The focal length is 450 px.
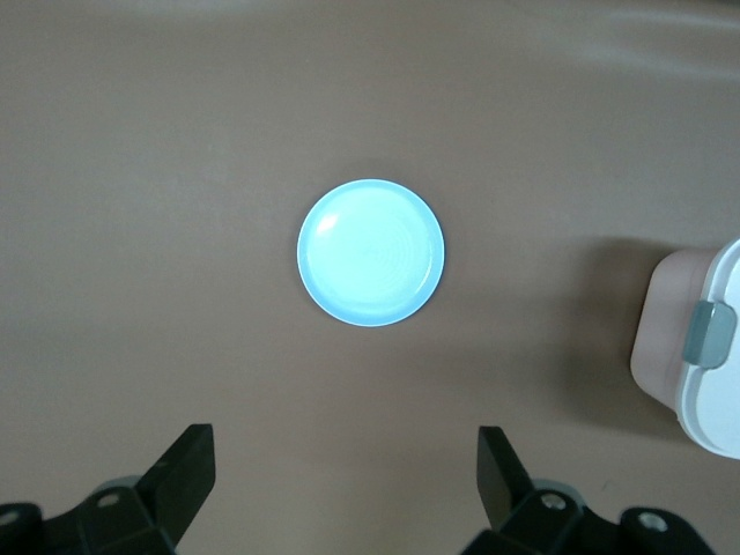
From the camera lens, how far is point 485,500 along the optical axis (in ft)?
0.457

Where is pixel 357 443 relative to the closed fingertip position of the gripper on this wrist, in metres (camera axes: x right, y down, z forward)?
(-0.011, 0.155, 0.441)

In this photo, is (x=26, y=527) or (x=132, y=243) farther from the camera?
(x=132, y=243)

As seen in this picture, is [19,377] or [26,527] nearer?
[26,527]

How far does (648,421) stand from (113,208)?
0.768m

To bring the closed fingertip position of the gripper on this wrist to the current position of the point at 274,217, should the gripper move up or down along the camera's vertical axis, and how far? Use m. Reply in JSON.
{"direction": "up", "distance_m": 0.146}

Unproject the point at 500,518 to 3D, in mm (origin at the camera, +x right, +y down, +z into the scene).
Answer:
(35, 65, 123)

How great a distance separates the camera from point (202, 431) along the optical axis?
0.143m

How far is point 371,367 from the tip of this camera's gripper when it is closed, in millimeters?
436

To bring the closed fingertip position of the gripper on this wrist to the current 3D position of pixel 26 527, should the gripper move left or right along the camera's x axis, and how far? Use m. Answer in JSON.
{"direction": "left", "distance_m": 0.064}

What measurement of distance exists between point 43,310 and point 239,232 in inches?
11.08

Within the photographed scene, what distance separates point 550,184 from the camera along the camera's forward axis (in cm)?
58.0

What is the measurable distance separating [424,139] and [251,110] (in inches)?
8.83

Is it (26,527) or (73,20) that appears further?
(73,20)

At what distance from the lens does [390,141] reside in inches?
22.60

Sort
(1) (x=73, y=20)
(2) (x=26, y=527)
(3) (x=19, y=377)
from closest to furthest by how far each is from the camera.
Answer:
(2) (x=26, y=527), (1) (x=73, y=20), (3) (x=19, y=377)

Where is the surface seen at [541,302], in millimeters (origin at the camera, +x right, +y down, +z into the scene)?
(223, 26, 593)

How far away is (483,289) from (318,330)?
224 millimetres

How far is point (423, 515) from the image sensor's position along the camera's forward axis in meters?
0.615

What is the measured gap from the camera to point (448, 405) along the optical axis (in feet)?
1.977

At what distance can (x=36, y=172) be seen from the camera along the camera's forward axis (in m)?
0.571

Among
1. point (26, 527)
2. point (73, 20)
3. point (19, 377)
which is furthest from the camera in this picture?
point (19, 377)

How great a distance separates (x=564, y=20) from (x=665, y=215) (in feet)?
0.930

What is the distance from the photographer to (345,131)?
572mm

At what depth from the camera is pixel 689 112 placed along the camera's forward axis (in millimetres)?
574

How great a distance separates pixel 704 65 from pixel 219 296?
0.693 meters

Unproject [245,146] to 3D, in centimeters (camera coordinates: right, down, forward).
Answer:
(-16.4, -17.5, 57.2)
